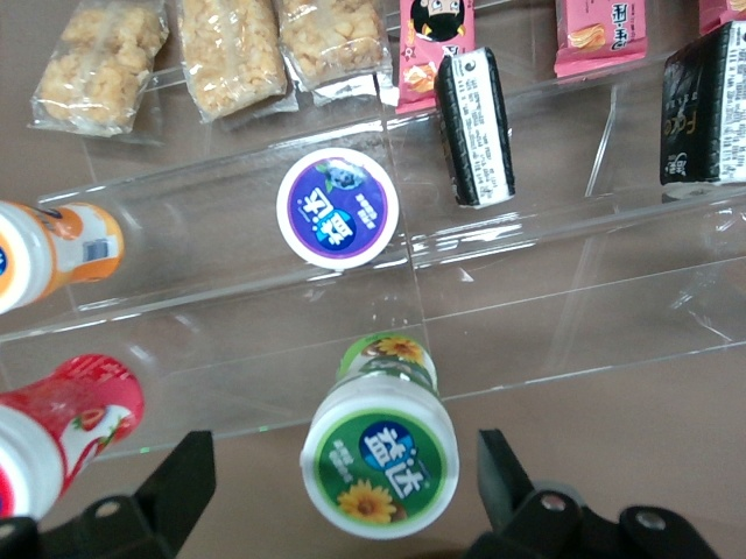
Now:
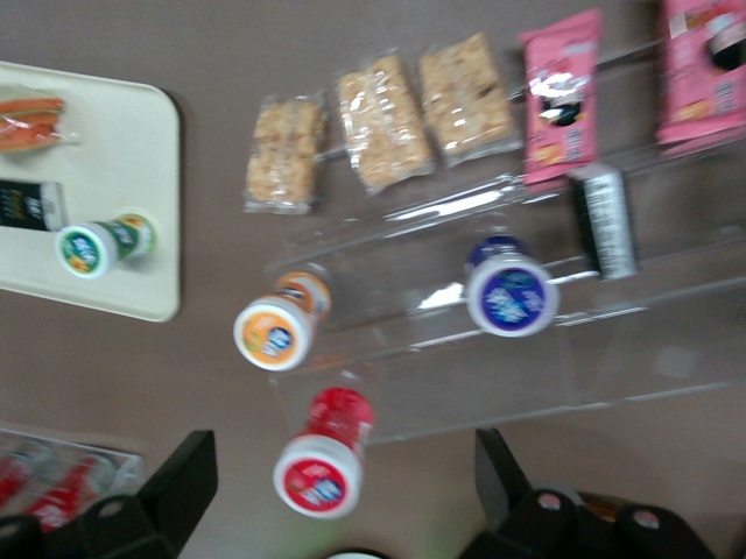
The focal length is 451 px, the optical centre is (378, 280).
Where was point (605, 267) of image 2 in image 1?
[479, 186]
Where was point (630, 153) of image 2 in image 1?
[524, 111]
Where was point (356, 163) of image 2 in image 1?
[191, 83]
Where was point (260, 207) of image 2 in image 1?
[55, 125]
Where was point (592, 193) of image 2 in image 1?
[457, 78]
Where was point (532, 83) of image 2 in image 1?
out of view
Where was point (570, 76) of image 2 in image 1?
out of view
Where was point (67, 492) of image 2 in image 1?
out of view
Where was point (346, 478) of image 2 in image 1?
[12, 475]
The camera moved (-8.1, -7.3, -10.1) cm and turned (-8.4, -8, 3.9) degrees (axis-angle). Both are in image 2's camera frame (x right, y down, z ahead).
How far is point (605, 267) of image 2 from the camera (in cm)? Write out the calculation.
Same point in image 1: (479, 186)
Lens distortion: small
Without the rotation = (479, 186) rotated by (8.4, 8, -3.9) degrees = (544, 99)
Disparity in y = 99 − 267 = -168 px
Pixels from centre = 99 − 280 = -181 px
Depth = (focal length × move down − pixels from centre × move ahead) ÷ disparity = (451 × (-7.3) − (-181) × (-10.1)) ÷ (-168) = (-3292.3 − 1828.1) ÷ (-168) = -5120.4 ÷ (-168) = 30.5 cm
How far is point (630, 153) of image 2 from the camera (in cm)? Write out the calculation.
Same point in image 1: (524, 111)
Lens distortion: small
Without the rotation = (524, 111) rotated by (8.4, 8, -3.9) degrees = (595, 4)
Disparity in y = 4 − 153 = -149 px
Pixels from centre = 4 − 280 = -276 px
Depth = (focal length × move down − pixels from centre × move ahead) ÷ disparity = (451 × (-7.3) − (-276) × (-10.1)) ÷ (-149) = (-3292.3 − 2787.6) ÷ (-149) = -6079.9 ÷ (-149) = 40.8 cm
